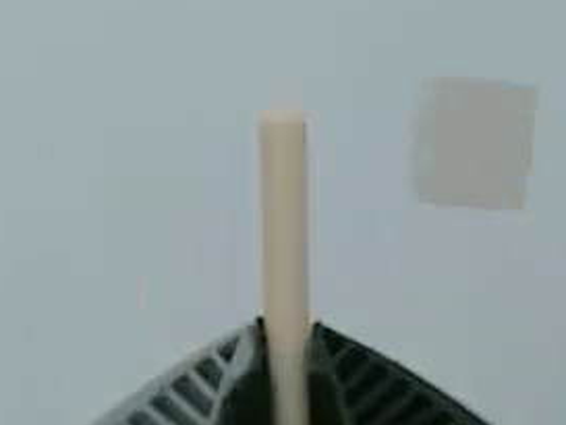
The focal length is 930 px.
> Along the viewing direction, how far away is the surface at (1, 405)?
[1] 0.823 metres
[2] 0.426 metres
2
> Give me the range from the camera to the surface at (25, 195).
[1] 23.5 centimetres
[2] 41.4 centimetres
2
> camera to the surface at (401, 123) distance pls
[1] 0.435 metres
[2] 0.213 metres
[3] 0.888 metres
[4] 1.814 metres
1
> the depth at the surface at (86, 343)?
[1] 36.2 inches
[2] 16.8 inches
2
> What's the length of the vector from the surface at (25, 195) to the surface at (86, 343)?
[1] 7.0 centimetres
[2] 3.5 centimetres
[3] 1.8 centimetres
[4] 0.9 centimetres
1
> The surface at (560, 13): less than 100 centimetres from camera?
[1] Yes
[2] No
1
